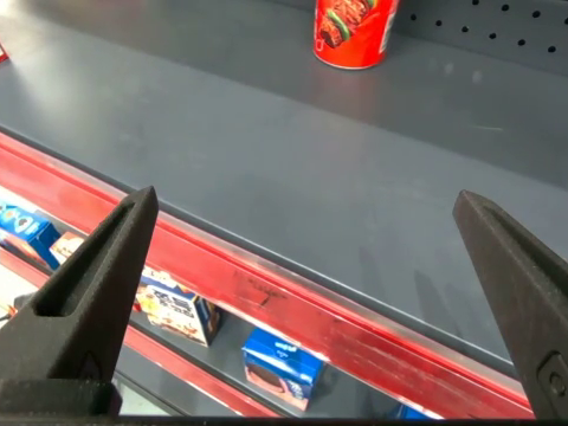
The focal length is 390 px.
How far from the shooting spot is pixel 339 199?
0.267m

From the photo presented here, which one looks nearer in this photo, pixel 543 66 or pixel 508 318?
pixel 508 318

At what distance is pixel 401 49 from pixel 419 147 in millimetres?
141

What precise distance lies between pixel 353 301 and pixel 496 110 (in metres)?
0.226

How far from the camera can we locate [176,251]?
25.4 centimetres

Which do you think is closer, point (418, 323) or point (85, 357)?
point (85, 357)

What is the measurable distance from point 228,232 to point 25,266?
0.601 metres

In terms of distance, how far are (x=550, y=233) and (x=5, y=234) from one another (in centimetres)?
73.5

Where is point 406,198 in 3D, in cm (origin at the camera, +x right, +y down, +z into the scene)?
(8.4, -1.0, 26.9)

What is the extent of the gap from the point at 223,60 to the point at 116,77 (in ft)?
0.314

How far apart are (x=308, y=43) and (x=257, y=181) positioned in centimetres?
18.7

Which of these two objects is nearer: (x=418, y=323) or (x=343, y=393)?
(x=418, y=323)

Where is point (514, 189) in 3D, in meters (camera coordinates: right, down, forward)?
(0.164, -0.017, 0.278)

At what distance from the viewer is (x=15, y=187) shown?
31.1 centimetres

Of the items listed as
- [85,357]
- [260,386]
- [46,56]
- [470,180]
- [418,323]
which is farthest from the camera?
[260,386]

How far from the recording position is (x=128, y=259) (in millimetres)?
98

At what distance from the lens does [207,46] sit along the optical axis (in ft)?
1.223

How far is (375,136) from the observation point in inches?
12.03

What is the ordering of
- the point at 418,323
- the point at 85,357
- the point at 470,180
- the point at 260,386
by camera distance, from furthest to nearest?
the point at 260,386
the point at 470,180
the point at 418,323
the point at 85,357

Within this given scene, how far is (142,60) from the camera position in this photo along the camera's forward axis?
0.356 metres

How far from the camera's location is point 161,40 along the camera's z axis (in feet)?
1.239

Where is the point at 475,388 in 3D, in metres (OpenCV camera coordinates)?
(0.098, 0.090, 0.200)

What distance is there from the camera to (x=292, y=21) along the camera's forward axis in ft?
1.327
